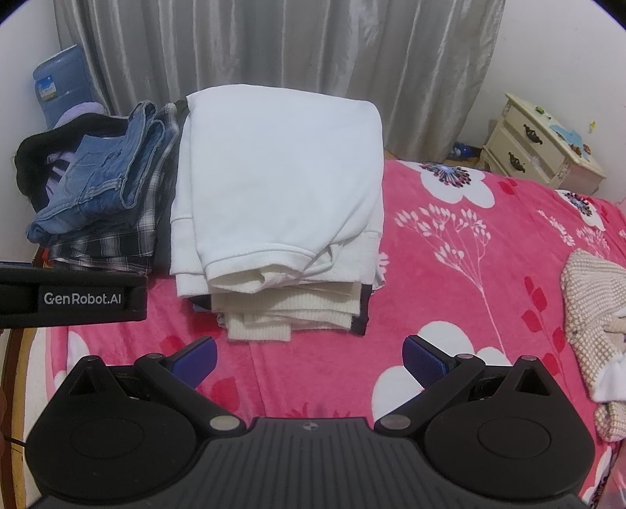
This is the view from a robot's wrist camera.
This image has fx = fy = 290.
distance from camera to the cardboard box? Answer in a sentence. I don't see any cardboard box in this image.
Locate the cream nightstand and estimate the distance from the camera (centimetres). 540,152, 96.2 centimeters
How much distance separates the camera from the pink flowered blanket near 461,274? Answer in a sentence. From the lens, the pink flowered blanket near 461,274 is about 44.4 centimeters away.
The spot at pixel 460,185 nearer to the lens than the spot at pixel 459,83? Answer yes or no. yes
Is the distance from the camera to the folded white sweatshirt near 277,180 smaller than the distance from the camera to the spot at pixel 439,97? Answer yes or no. yes
